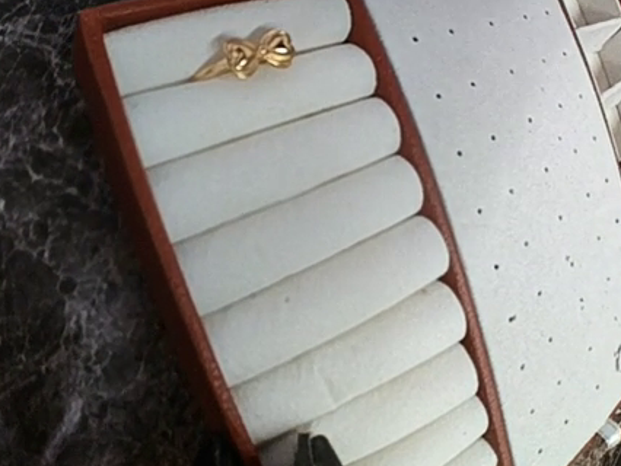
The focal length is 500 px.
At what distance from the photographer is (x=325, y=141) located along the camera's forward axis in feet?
0.319

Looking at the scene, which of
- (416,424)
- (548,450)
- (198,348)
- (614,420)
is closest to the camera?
(198,348)

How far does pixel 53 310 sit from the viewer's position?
92 millimetres

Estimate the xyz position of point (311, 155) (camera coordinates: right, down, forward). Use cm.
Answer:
(0.0, -1.5, 9.5)

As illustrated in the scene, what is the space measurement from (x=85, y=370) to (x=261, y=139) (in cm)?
6.0

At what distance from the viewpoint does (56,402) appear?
9.1 centimetres

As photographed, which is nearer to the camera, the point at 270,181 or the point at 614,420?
the point at 270,181

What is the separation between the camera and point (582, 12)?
0.169 m

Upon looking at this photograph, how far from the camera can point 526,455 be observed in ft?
0.398

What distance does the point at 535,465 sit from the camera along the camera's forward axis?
0.123 metres

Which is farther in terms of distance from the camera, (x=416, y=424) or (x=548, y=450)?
(x=548, y=450)

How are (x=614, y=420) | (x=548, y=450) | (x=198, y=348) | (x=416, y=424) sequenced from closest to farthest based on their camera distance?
(x=198, y=348) < (x=416, y=424) < (x=548, y=450) < (x=614, y=420)

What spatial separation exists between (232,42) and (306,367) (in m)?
0.063

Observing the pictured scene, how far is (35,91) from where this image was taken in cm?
9.2

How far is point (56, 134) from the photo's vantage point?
3.69 inches

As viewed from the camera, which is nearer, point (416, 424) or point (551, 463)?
point (416, 424)

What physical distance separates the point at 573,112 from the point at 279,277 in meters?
0.110

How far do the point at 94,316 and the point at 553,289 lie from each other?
11.6 cm

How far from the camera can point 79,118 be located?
9.6 centimetres

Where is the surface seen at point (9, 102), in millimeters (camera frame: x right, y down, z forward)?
(-63, -27, 89)

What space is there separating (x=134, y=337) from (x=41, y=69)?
2.42 inches

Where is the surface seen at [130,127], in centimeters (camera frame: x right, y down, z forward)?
(-3.0, -1.7, 7.8)

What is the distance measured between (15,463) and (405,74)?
0.396 feet
